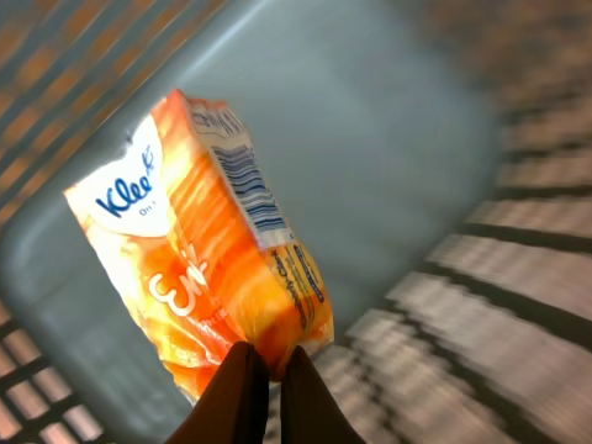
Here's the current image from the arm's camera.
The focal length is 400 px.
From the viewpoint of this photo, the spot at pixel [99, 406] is 29.3 cm away.
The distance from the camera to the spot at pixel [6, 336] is 27.5 cm.
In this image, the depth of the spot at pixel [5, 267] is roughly 30.1 cm.
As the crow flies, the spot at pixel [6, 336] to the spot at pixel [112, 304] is 7.6 cm.
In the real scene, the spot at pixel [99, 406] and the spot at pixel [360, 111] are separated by 29.5 cm, point to point.
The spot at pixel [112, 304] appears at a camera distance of 30.3 cm.
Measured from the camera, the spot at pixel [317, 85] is 29.6 cm away.
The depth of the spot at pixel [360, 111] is 29.4 cm.
